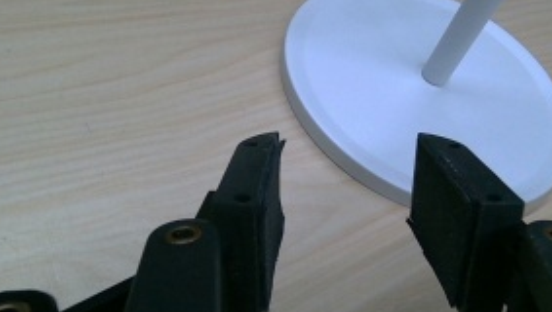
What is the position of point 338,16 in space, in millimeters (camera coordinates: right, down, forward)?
(45, -100, 304)

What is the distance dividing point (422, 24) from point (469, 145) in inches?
4.57

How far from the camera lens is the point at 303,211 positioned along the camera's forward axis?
0.220 m

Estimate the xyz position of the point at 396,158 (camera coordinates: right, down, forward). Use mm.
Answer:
(69, 2, 237)

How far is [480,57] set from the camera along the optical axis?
30.9 centimetres

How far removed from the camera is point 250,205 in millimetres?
80

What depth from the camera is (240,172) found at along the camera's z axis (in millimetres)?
92

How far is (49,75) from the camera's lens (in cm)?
24.5

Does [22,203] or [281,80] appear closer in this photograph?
[22,203]

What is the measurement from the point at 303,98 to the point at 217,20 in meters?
0.092

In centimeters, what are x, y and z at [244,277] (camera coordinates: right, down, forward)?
(-0.6, 2.4, 8.4)

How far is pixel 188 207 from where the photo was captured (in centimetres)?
21.1

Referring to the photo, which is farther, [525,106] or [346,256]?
[525,106]

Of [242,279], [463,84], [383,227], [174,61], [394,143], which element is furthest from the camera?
[463,84]

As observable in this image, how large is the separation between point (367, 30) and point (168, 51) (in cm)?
13.8

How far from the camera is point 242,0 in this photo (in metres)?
0.313

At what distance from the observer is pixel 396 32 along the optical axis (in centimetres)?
30.8

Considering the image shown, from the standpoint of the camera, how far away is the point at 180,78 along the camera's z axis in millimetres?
259

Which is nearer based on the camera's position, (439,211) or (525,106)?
(439,211)

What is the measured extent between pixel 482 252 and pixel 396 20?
27.3cm

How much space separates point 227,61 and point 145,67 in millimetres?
49

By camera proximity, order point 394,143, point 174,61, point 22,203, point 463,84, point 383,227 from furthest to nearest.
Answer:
point 463,84 → point 174,61 → point 394,143 → point 383,227 → point 22,203

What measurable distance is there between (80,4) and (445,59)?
233mm
